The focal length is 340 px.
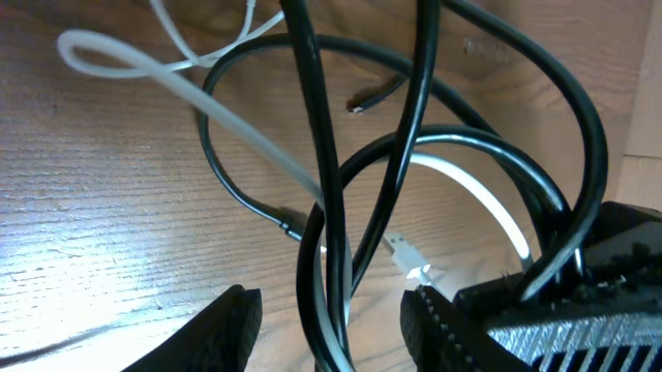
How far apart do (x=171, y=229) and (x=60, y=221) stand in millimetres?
49

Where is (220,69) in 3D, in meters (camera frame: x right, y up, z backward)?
(-0.062, 0.064, -0.184)

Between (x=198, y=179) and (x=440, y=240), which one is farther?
(x=440, y=240)

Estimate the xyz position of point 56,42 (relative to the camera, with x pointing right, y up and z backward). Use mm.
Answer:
(-122, 63, -146)

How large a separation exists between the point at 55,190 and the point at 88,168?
0.016m

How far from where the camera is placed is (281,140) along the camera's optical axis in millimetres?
218

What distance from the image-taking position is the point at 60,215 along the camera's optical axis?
6.18 inches

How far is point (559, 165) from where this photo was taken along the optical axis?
47.8cm

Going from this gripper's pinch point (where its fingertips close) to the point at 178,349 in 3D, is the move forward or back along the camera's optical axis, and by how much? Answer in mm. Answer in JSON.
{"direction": "back", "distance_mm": 34}

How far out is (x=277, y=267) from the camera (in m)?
0.233

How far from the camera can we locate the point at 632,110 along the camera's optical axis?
2.082 ft

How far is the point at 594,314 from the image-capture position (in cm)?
7.6

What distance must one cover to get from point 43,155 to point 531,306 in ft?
0.644

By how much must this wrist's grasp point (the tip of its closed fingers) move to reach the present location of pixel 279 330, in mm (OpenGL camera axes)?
(-38, -71, -148)

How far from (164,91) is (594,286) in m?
0.193

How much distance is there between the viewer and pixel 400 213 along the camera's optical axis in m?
0.297

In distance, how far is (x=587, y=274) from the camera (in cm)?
8.5

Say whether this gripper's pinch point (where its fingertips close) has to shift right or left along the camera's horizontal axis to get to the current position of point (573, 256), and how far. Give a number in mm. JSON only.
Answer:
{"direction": "right", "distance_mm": 64}

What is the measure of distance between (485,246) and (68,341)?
0.387 meters

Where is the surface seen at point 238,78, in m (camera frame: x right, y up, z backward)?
(-0.055, 0.063, -0.195)

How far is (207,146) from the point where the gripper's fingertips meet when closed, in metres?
0.129

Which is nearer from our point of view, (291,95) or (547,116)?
(291,95)

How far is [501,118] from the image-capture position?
367 mm

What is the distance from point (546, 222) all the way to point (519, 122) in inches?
13.48

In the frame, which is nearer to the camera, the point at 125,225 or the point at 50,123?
the point at 50,123

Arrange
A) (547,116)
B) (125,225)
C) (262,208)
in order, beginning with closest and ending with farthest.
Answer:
(125,225) → (262,208) → (547,116)

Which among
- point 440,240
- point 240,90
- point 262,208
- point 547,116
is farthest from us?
point 547,116
